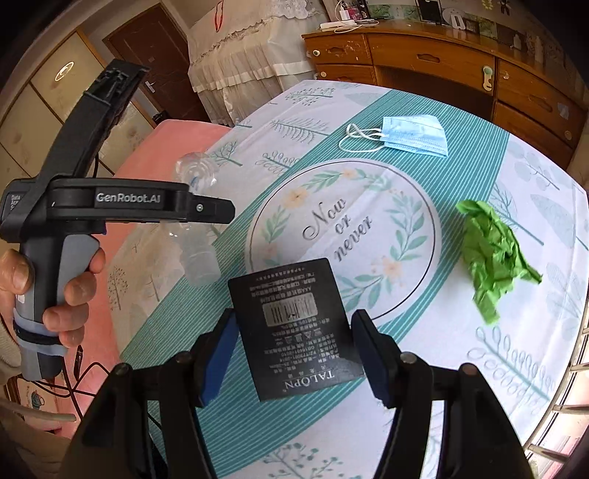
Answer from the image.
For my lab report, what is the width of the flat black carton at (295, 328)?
5.8 cm
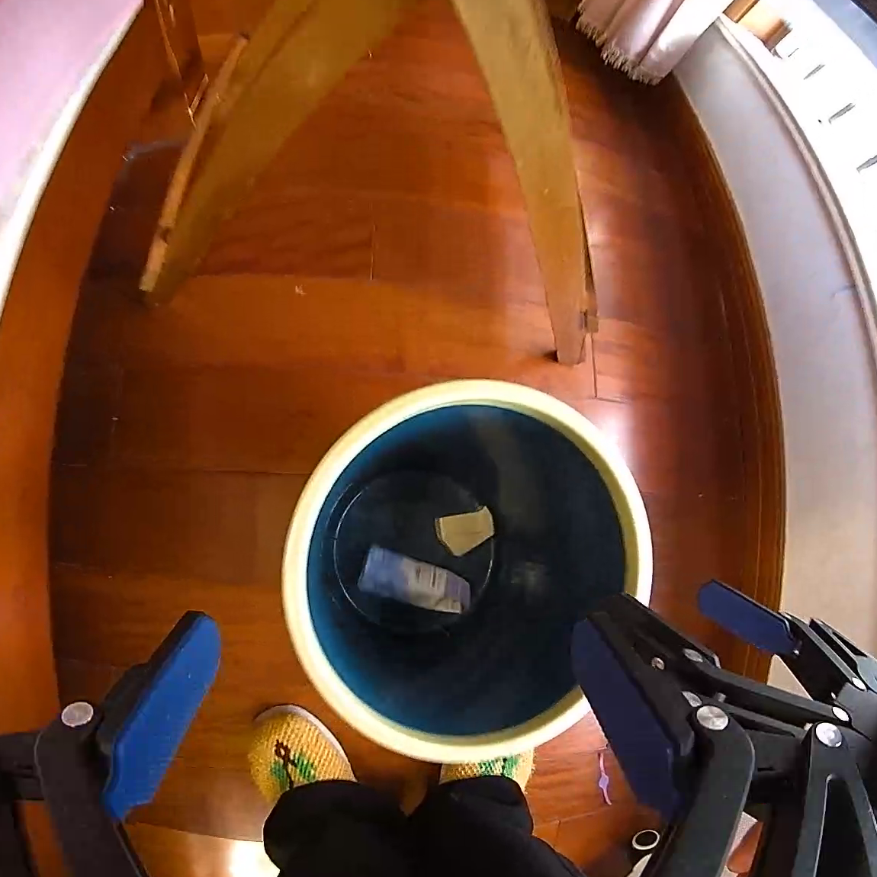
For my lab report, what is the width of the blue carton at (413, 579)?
5.0 cm
